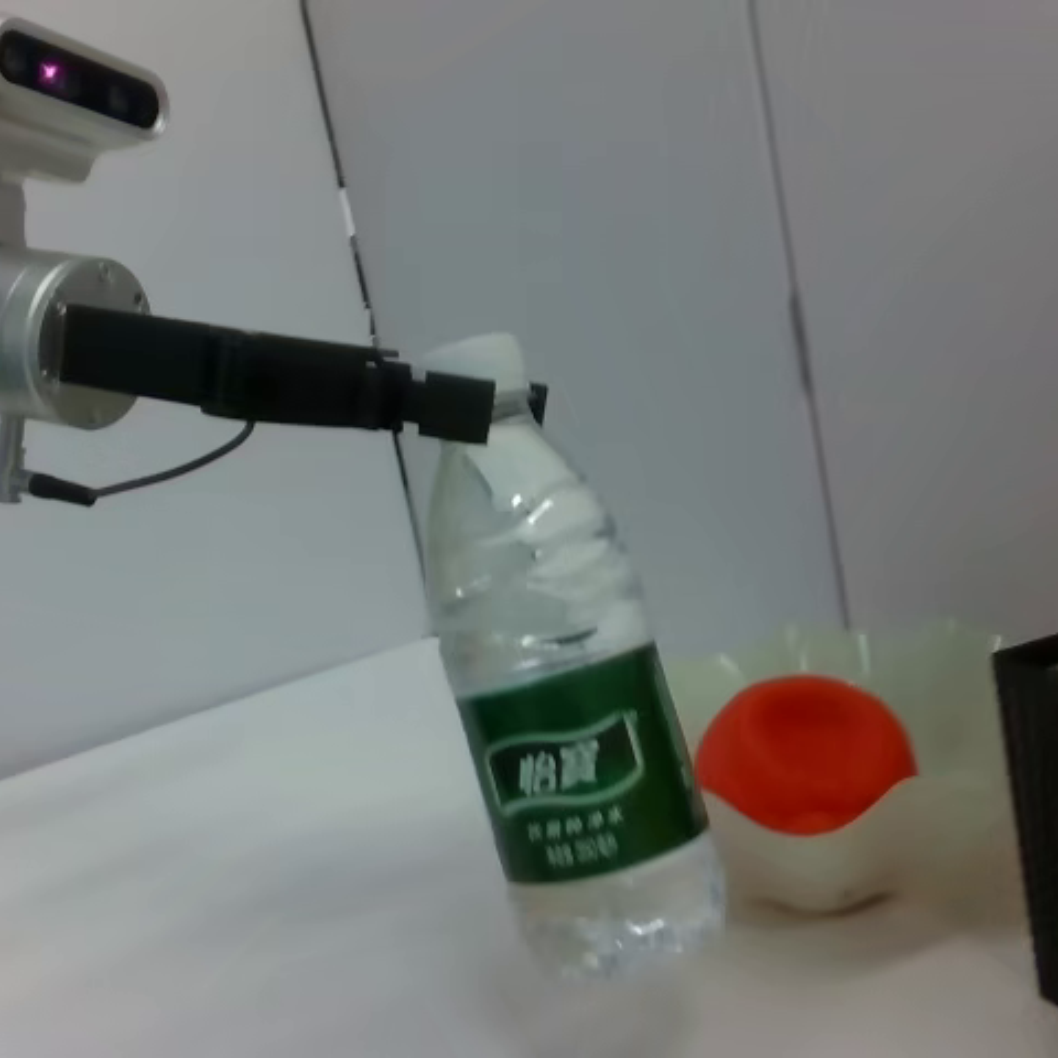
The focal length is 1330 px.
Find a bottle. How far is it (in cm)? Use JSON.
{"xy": [600, 827], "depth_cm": 36.4}
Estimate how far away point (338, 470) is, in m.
0.961
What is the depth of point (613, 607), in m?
0.367
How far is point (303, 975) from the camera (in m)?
0.514
